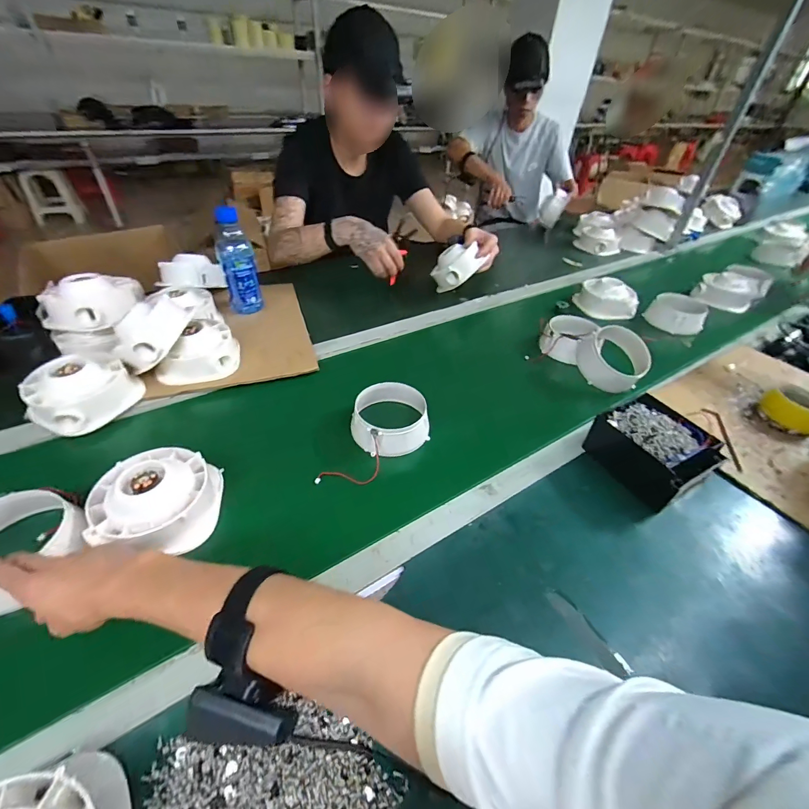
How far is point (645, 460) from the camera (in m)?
0.52
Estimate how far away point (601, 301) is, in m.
0.93
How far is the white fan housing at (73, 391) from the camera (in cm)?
58.1
